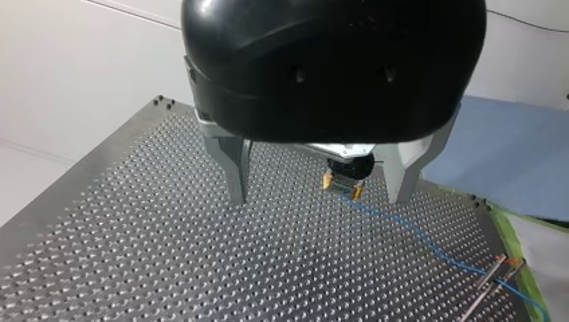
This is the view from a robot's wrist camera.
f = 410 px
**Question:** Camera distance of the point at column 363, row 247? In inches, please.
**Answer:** It's about 27.7 inches away.

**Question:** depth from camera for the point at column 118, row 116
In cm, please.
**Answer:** The camera is 154.8 centimeters from the point at column 118, row 116.

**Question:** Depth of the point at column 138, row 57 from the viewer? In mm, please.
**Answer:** It's 1401 millimeters away.

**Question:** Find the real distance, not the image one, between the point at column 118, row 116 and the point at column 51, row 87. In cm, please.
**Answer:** Approximately 25.3 centimeters.

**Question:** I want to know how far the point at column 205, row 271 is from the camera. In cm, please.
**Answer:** 56.4 centimeters, roughly.

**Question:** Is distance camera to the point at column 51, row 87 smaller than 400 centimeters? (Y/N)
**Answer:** Y

